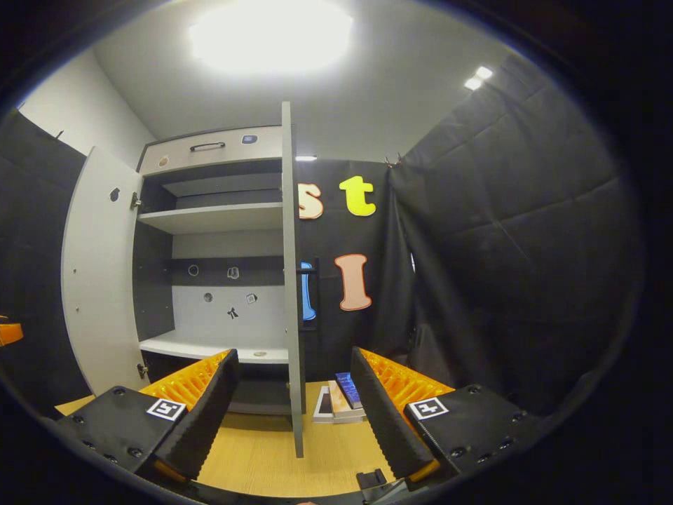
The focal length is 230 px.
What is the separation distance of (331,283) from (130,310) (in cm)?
88.7

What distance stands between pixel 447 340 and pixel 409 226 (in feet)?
2.15

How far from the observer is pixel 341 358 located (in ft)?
3.45

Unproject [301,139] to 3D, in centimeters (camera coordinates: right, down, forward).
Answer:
(-23.0, -99.6, 153.9)

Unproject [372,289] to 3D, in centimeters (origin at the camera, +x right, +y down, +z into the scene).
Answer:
(19.0, 21.3, 114.7)

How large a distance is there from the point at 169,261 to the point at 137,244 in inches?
8.50

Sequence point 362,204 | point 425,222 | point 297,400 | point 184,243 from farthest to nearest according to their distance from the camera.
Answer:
1. point 362,204
2. point 425,222
3. point 184,243
4. point 297,400

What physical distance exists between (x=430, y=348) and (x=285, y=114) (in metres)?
1.15

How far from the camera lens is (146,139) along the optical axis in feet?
4.07

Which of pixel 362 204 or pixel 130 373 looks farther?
pixel 362 204

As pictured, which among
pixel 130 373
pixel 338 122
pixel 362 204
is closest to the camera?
pixel 130 373

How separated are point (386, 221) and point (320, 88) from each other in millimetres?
1202

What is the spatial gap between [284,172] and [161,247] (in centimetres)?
62.9

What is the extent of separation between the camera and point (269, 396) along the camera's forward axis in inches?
21.42

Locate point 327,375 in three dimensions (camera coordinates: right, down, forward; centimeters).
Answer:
(-2.2, 72.2, 101.9)

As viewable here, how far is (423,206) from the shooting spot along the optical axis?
3.286 feet

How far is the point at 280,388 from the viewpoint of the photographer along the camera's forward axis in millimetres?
594

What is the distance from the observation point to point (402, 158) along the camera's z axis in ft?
3.91

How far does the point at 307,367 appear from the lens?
3.290 ft

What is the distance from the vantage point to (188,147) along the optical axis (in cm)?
52.3

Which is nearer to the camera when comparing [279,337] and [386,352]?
[279,337]

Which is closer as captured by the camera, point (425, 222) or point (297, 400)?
point (297, 400)

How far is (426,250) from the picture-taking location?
3.350 ft
